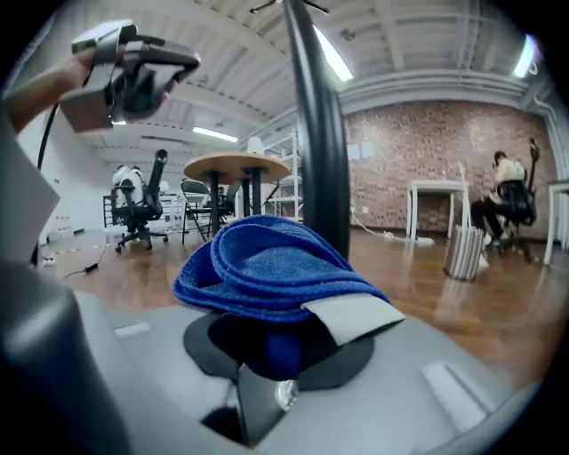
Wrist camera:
Distance of point (276, 130) relative to point (349, 148)?
(A) 2.0 meters
(B) 3.9 meters
(A)
Distance of point (384, 148) relative to point (397, 246)?
(A) 1.6 meters
(B) 0.5 meters
(C) 0.9 meters
(D) 3.0 meters
(A)
Distance of point (226, 111) relative to point (367, 255)?
(A) 3.4 meters
(B) 1.9 meters
(A)
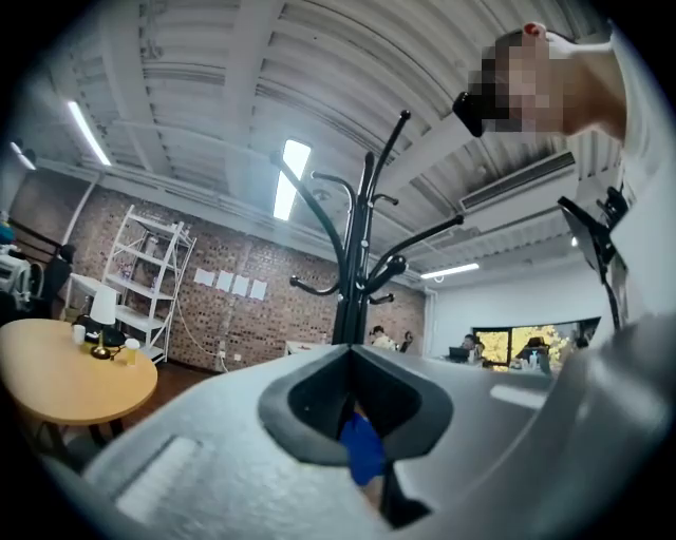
Distance of point (324, 311) relative to the pole at (353, 284)?
(A) 2.5 meters
(B) 1.5 meters
(C) 0.5 meters
(D) 0.8 meters
(A)
Distance of point (251, 289) relative to point (293, 321)?
(A) 1.7 meters
(B) 0.8 meters
(B)
Distance of point (306, 331) relative to point (213, 172)?
(A) 2.8 meters
(B) 5.4 meters
(A)
